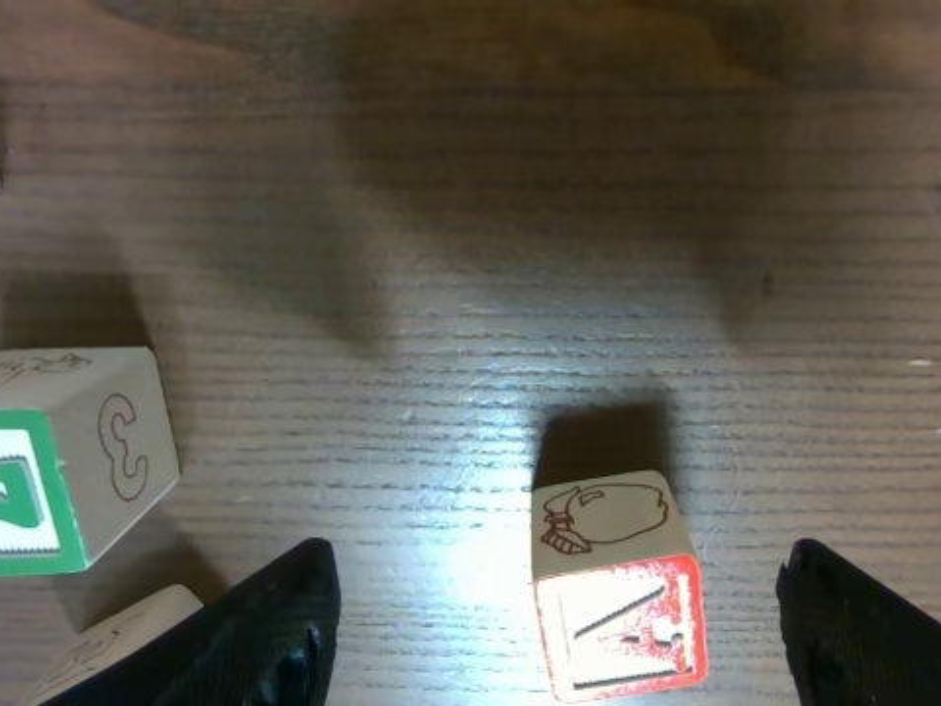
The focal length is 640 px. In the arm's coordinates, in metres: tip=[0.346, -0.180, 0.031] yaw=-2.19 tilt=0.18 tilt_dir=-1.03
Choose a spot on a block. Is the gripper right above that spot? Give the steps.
Block: pixel (614, 612)
Going straight down, the gripper lands at: (537, 459)
Offset right in the picture ≈ 0.012 m
Offset up in the picture ≈ -0.013 m
Picture right, in the arm's axes = (cos(yaw), sin(yaw)) = (cos(-2.19), sin(-2.19)) = (-0.580, -0.814)
Picture up, in the arm's axes = (-sin(yaw), cos(yaw)) = (0.814, -0.580)
Move = offset right × picture right + offset up × picture up = 0.012 × (-0.580, -0.814) + (-0.013) × (0.814, -0.580) = (-0.018, -0.002) m
Goal = tip + move = (0.346, -0.180) + (-0.018, -0.002) = (0.328, -0.182) m
Distance to move = √((-0.018)² + (-0.002)²) = 0.018 m
Lined up (within 0.02 m)? 0.018 < 0.02, so yes
